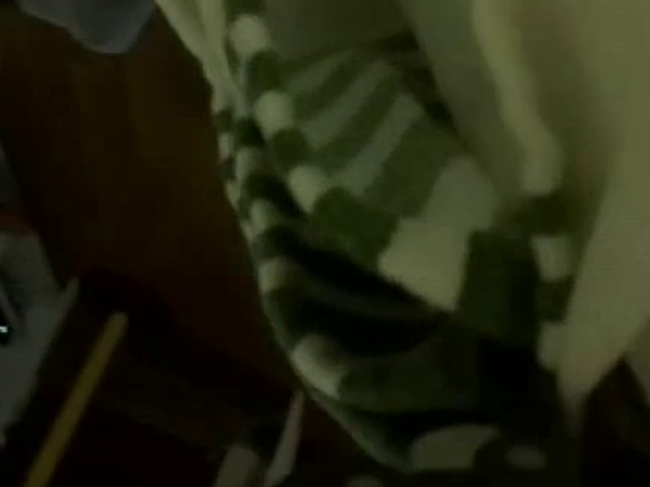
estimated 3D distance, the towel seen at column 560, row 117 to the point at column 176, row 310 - 324 cm.
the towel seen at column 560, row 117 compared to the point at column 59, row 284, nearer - The towel seen at column 560, row 117.
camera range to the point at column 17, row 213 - 301 cm.
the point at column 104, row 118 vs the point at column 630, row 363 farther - The point at column 104, row 118.
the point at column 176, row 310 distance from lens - 334 cm.
